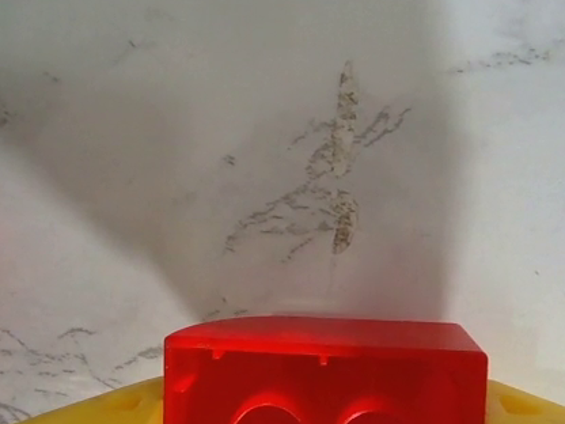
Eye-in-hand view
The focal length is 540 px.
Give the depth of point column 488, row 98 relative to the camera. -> Close to 10 centimeters.
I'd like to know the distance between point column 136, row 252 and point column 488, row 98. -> The distance is about 7 centimeters.
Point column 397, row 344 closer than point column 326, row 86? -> yes
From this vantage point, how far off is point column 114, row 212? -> Looks like 11 centimeters.
